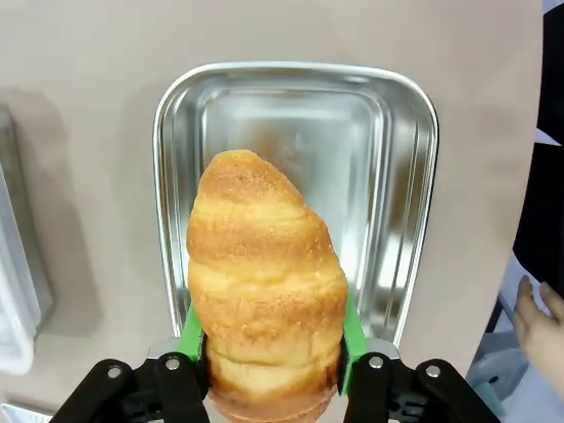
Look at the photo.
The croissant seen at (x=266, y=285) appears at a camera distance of 10.6 centimeters.
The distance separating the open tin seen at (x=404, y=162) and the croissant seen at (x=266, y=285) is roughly 12.1 centimeters.
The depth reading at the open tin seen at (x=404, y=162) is 19.2 centimeters.
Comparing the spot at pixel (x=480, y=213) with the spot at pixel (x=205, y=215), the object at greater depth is the spot at pixel (x=480, y=213).
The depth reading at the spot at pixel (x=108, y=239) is 23.0 centimeters.
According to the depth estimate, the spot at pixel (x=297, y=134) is 20.9 centimeters from the camera.
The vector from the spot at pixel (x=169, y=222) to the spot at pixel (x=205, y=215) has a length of 6.6 centimeters.
